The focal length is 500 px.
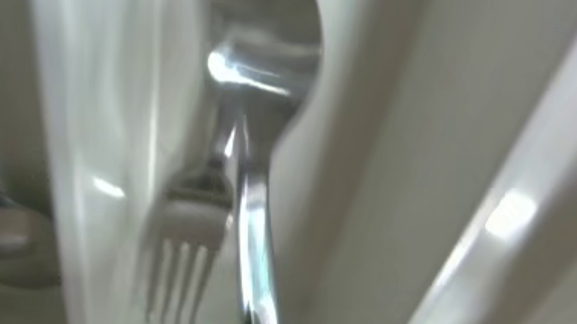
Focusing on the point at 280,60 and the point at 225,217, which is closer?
the point at 280,60

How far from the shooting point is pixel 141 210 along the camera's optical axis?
172 millimetres

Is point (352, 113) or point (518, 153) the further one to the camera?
point (352, 113)

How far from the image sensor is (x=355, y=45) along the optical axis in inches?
5.68

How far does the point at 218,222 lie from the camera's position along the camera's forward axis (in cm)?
17.8

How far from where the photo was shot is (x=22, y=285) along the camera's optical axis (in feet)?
0.598

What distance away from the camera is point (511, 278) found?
224 mm

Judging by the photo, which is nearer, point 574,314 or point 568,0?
point 568,0

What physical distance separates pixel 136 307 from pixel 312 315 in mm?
73

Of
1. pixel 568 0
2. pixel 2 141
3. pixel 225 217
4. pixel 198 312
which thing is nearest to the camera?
pixel 568 0

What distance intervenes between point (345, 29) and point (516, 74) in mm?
47

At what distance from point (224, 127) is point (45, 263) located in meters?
0.085

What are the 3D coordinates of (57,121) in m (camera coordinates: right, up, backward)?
(-0.050, 0.009, -0.104)

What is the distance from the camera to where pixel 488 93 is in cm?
12.5

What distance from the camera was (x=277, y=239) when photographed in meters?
0.189

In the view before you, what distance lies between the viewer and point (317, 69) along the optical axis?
14.8cm

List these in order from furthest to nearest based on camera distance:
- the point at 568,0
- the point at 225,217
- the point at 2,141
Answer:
the point at 225,217 → the point at 2,141 → the point at 568,0

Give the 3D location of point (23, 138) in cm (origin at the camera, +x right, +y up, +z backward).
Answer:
(-8.3, 0.7, -15.0)

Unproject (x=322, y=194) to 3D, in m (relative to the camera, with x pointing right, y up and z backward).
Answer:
(0.012, -0.012, -0.178)

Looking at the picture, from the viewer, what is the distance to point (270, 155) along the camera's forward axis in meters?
0.165

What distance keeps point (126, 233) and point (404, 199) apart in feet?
0.315

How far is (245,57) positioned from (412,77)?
4.8 centimetres

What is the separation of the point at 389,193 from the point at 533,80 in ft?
0.197
